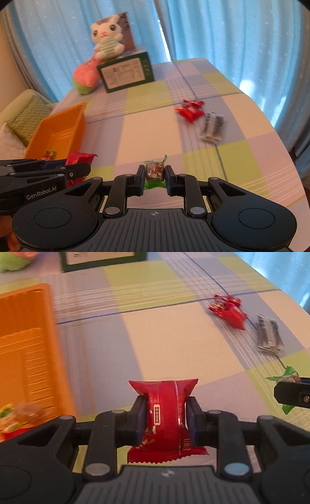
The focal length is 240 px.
Query: Can you tell how far the red snack packet located at [166, 422] is from the camera? Give it in inches. Digits only.
Result: 5
Query: I want the one farther from the camera, the checked cloth located at [174, 333] or pixel [13, 370].
Result: checked cloth located at [174, 333]
Query: Between pixel [13, 449] and pixel [136, 334], which is at greater depth?
Result: pixel [136, 334]
Query: 45 in: is pixel [185, 270] farther than that from the camera?
Result: No
Query: Distance from pixel [268, 351] to the red snack packet located at [166, 422]? Give it in inches. Digits only.
Result: 11
